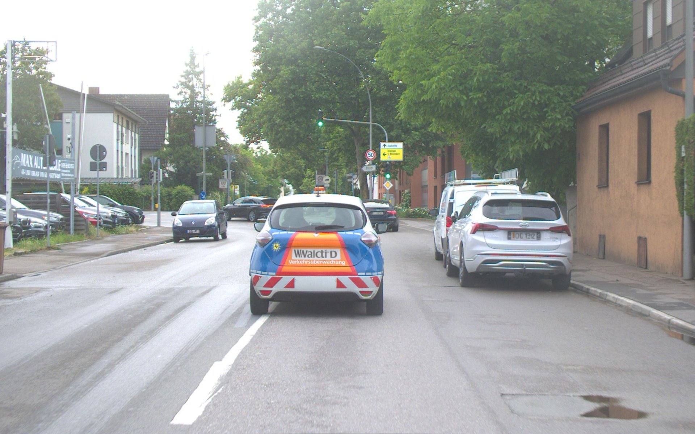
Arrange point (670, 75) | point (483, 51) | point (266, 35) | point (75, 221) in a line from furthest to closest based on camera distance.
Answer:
1. point (266, 35)
2. point (75, 221)
3. point (483, 51)
4. point (670, 75)

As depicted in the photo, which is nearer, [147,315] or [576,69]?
[147,315]

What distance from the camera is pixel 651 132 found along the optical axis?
25842 millimetres

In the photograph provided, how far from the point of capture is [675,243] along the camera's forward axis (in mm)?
23694

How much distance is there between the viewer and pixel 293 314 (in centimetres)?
1541

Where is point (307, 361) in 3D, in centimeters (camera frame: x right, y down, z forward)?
(-35, 136, 1140)

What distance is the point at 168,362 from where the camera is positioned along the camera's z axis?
11.6 m

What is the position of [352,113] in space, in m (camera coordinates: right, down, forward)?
(0.44, -5.76, 72.48)

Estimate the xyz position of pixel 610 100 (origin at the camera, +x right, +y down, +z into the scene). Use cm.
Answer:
(607, -255, 2842)

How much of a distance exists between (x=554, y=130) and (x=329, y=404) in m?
22.6

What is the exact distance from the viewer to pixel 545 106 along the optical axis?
103 feet

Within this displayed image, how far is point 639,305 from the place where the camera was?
701 inches

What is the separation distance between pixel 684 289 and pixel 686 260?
3058 mm

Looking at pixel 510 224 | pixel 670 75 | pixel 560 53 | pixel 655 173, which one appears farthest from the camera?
pixel 560 53

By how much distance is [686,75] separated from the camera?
22395 millimetres

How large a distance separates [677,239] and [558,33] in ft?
35.5

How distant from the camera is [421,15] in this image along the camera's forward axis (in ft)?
107

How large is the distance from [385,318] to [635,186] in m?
13.2

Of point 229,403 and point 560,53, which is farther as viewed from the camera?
point 560,53

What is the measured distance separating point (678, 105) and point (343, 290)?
11.4m

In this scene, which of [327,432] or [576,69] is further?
[576,69]

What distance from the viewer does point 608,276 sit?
2337 centimetres

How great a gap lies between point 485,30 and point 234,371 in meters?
22.7
